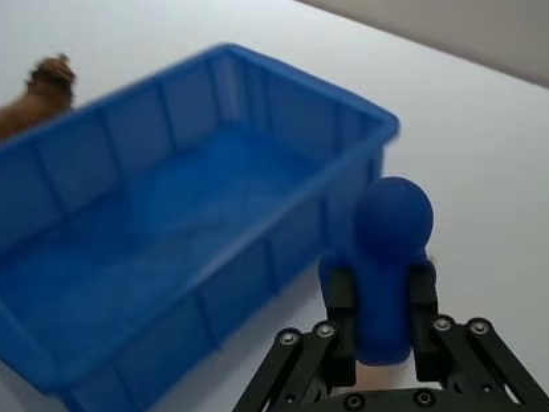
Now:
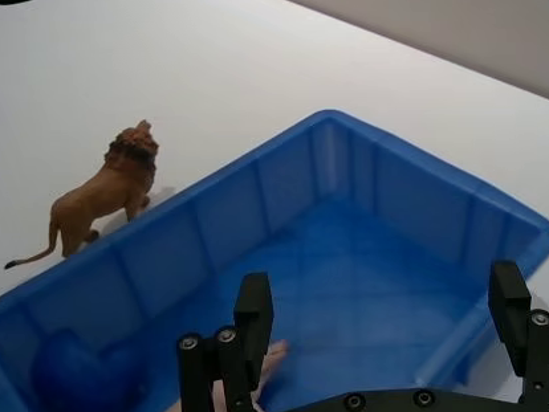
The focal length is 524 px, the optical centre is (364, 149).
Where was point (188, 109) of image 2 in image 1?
[110, 58]
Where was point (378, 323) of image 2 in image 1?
[264, 211]
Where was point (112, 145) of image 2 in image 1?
[31, 73]
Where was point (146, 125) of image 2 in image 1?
[63, 56]
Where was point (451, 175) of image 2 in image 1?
[322, 87]
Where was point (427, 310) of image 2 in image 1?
hidden
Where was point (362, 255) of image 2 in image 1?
[256, 163]
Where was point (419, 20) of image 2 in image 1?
out of view
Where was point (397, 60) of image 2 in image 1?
[304, 17]
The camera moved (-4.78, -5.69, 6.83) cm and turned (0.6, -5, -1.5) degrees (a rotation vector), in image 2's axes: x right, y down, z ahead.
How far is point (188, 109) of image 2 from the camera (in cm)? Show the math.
Match in image 1: (110, 58)
Lens distortion: small
Corrected for the turn = (110, 58) rotated by (-0.6, 5, 1.5) degrees = (167, 61)
Parallax in y = 61 − 109 = -48 px
Pixels from centre = 61 − 149 = -88 px
Depth = (focal length × move down − pixels from centre × move ahead) / parallax = (524 × (-5.69) − (-88) × 6.83) / (-48) = (-2981.56 − (-601.04)) / (-48) = -2380.52 / (-48) = 49.6 cm
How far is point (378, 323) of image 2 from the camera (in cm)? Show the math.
Match in image 1: (264, 211)
Lens distortion: small
Corrected for the turn = (264, 211) rotated by (-0.6, 5, 1.5) degrees = (309, 214)
Parallax in y = 214 − 323 = -109 px
Pixels from centre = 214 − 149 = 65 px
Depth = (focal length × move down − pixels from centre × move ahead) / parallax = (524 × (-5.69) − 65 × 6.83) / (-109) = (-2981.56 − 443.95) / (-109) = -3425.51 / (-109) = 31.4 cm
